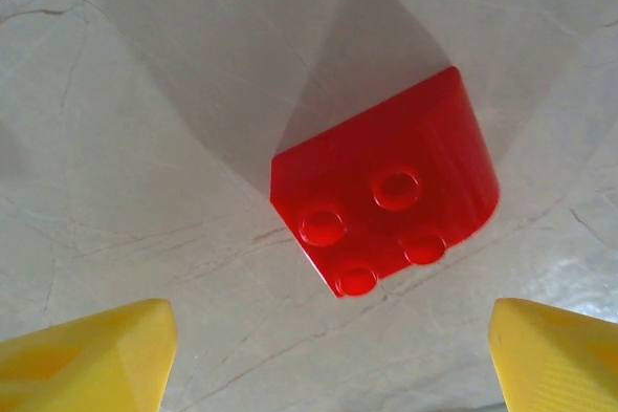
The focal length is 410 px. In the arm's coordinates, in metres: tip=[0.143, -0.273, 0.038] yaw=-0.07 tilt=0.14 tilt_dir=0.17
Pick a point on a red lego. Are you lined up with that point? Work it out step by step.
Red lego: pixel (378, 194)
Going straight down, the gripper lands at: (320, 260)
Offset right in the image ≈ 0.009 m
Offset up in the image ≈ 0.034 m
Image right, in the arm's axes = (cos(yaw), sin(yaw)) = (cos(-0.07), sin(-0.07)) = (0.998, -0.070)
Image up, in the arm's axes = (-sin(yaw), cos(yaw)) = (0.070, 0.998)
Move = offset right × image right + offset up × image up = 0.009 × (0.998, -0.070) + 0.034 × (0.070, 0.998) = (0.011, 0.033) m
Goal = tip + move = (0.143, -0.273) + (0.011, 0.033) = (0.154, -0.240) m
Distance to move = √(0.011² + 0.033²) = 0.035 m
Lined up (within 0.02 m)? 0.035 ≥ 0.02, so no
